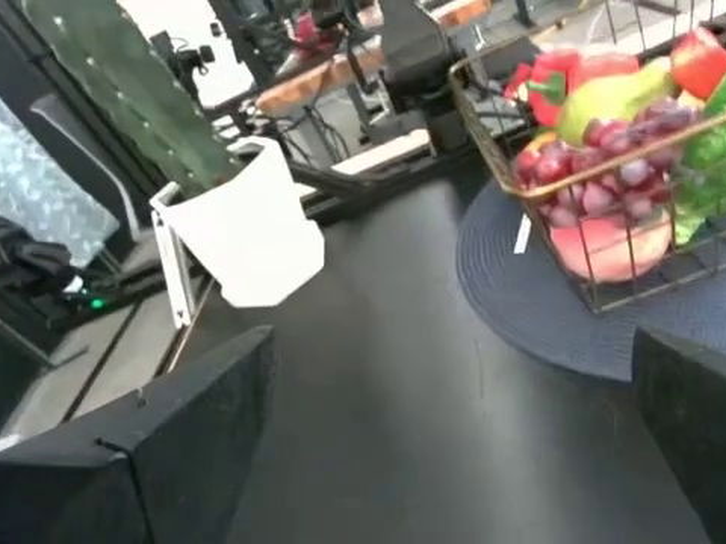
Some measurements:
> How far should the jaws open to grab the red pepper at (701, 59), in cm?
~3.5cm
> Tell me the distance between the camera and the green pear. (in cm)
~31.3cm
